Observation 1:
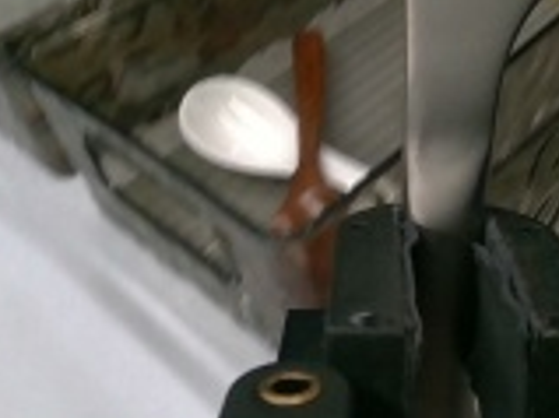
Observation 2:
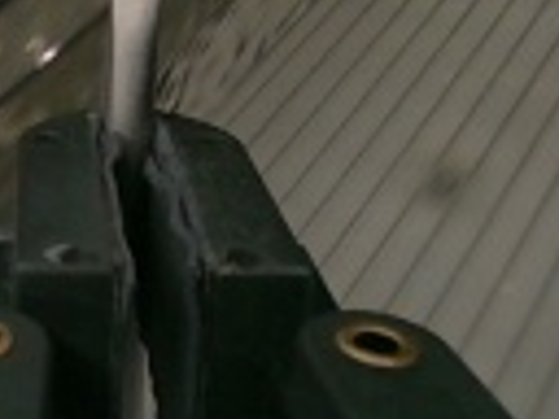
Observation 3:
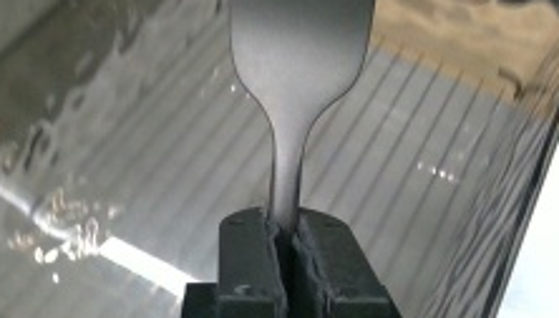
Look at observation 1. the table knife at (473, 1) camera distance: 0.091 meters
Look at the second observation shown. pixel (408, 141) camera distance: 0.314 meters
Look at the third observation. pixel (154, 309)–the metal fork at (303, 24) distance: 0.141 meters
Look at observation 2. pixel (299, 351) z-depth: 0.073 meters
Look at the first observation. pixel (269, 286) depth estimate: 0.230 meters
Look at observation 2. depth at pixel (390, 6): 0.359 meters
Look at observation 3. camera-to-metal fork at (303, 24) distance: 0.085 meters
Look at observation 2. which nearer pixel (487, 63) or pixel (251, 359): Pixel (251, 359)
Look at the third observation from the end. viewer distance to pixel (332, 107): 0.359 meters
